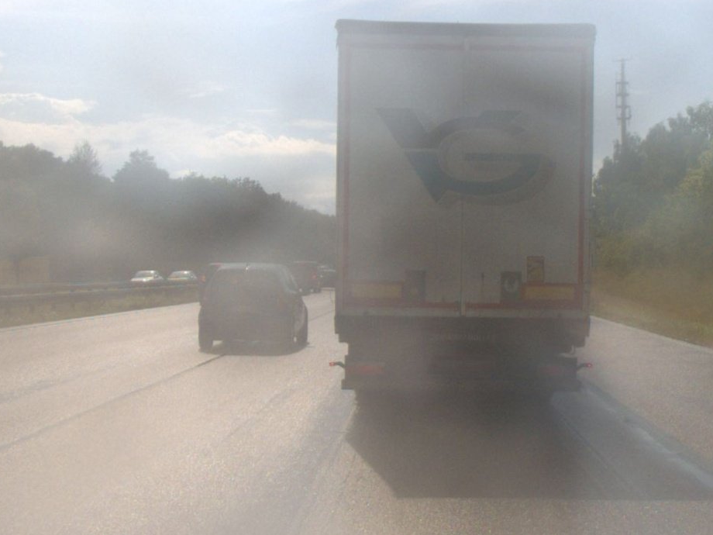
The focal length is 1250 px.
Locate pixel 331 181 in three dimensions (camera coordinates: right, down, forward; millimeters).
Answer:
(-242, -796, 12214)

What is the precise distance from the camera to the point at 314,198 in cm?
1218

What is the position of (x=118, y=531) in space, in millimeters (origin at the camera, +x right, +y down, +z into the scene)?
(-1381, 1463, 7409)

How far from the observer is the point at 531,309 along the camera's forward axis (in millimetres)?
12154

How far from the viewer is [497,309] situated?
12.2 metres

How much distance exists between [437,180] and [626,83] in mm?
2045

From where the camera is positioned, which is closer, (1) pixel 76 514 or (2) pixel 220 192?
(1) pixel 76 514

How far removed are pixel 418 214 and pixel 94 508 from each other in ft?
16.6

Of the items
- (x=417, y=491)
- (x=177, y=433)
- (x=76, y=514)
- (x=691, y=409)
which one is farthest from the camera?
(x=691, y=409)

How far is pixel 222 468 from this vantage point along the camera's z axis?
30.7ft

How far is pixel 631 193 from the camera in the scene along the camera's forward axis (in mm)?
11997

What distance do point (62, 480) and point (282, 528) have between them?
2.40 metres

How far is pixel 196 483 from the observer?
9.01 metres

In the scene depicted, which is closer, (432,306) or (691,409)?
(432,306)

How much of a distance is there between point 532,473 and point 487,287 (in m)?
3.23

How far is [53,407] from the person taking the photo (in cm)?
1406

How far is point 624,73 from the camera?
12.0 m

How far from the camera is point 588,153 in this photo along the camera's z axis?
1211 centimetres

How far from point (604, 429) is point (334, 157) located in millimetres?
3647

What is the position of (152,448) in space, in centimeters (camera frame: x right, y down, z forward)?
(-172, 145, 1074)

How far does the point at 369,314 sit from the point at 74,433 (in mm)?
2942

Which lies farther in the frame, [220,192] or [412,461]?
[220,192]

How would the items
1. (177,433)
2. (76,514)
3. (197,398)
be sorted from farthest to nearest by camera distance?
(197,398) → (177,433) → (76,514)
